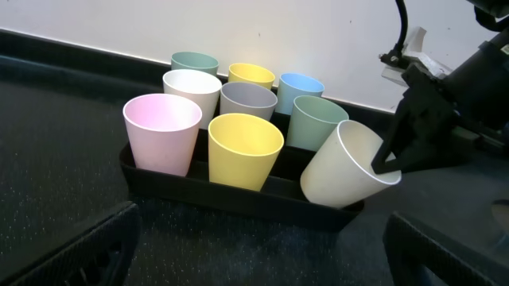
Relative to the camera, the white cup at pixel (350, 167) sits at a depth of 24.0 cm.
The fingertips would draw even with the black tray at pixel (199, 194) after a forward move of 14.3 cm.
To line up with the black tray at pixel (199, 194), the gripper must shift left.
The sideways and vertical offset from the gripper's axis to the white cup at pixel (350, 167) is 8.6 cm to the right and 5.2 cm down.
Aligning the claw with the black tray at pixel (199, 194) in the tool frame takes 6.2 cm to the left and 9.3 cm down.
